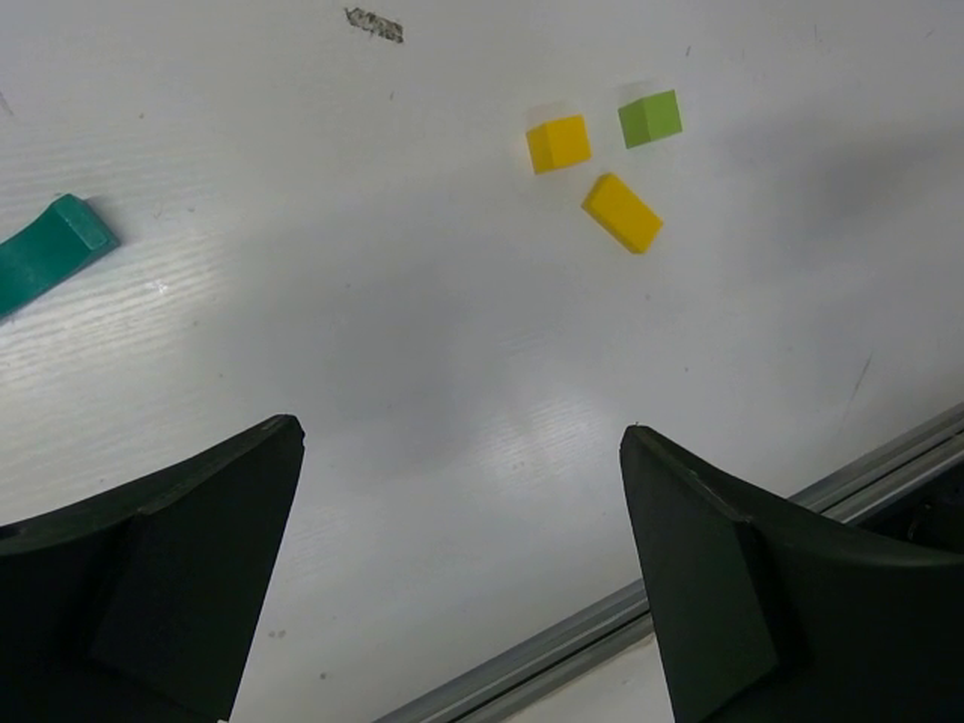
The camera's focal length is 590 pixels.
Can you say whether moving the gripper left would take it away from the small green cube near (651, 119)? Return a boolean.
True
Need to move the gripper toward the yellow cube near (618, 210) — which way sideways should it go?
Right.
